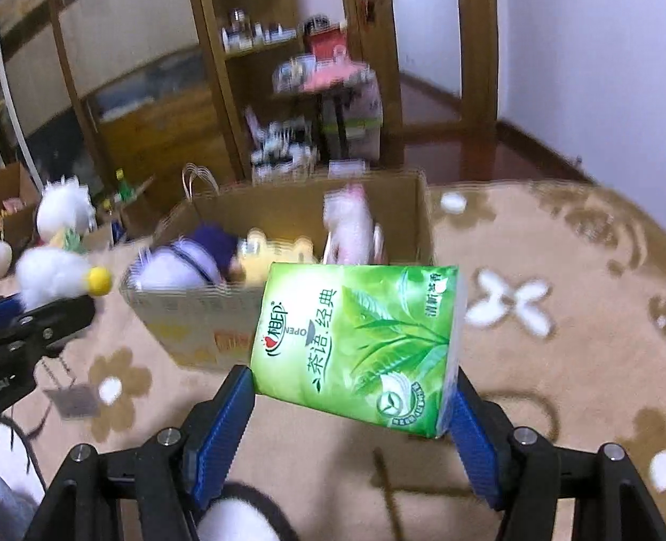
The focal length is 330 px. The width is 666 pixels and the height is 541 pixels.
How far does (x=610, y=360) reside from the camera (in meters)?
0.202

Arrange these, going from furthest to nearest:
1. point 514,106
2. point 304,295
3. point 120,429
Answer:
1. point 514,106
2. point 120,429
3. point 304,295

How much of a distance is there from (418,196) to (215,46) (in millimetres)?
1182

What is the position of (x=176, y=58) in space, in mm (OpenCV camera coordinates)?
(-672, -902, 1070)

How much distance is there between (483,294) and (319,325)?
23.8 centimetres

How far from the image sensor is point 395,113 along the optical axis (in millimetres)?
1777

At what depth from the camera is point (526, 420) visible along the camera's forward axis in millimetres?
193

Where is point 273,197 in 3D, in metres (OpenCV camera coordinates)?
(-0.058, -0.072, 0.314)

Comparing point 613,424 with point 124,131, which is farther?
point 124,131

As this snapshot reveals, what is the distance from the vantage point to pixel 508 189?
0.428 meters

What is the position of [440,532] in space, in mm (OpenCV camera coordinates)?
(67, 168, 153)

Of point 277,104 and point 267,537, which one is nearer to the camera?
point 267,537

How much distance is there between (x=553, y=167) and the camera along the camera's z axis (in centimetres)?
140.2

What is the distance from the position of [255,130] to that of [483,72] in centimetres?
141.2

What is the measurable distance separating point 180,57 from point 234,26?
26.1 centimetres

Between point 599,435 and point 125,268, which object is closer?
point 599,435

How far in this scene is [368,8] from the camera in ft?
4.428

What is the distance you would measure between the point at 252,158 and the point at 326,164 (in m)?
0.347

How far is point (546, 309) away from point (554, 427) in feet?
0.379

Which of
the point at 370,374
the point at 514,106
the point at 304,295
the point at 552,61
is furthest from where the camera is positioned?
the point at 514,106

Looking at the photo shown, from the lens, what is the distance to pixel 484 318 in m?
0.272

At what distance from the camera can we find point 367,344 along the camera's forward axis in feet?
0.318

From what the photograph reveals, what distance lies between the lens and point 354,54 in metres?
1.527
